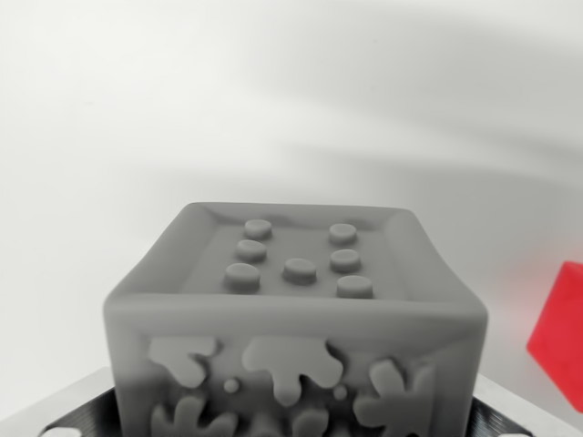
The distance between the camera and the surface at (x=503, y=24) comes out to 21 cm.
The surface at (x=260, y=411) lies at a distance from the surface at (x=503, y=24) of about 20 cm.
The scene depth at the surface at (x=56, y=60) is 21 cm.
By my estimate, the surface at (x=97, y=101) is 22 cm from the camera.
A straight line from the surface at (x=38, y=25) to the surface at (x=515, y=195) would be 24 cm long.
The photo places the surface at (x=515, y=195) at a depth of 23 cm.
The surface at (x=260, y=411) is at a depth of 8 cm.
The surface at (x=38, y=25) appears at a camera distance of 21 cm.
